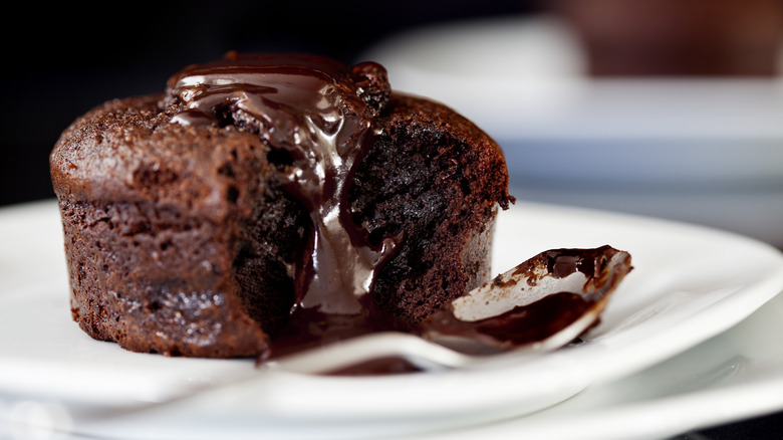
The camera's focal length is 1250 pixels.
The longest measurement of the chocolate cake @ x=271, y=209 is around 7.2 cm.
